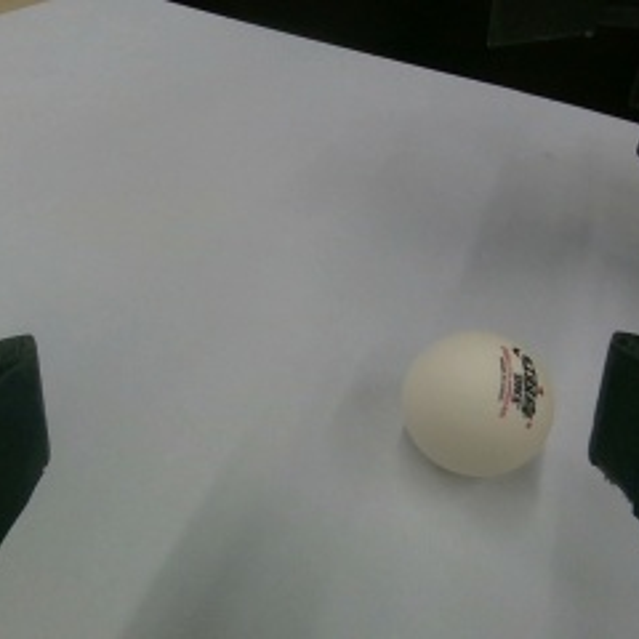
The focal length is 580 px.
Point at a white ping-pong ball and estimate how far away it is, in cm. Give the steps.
Position in the image: (475, 384)
Edge pixels: (403, 404), (552, 404)
Size in the image = 552 − 403 = 149 px
True size ≈ 3.8 cm
Depth = focal length × true size ÷ size in the image = 580 × 3.8 ÷ 149 = 14.8 cm
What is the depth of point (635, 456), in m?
0.07
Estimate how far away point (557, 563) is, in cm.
15.4
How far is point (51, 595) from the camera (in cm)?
13.7
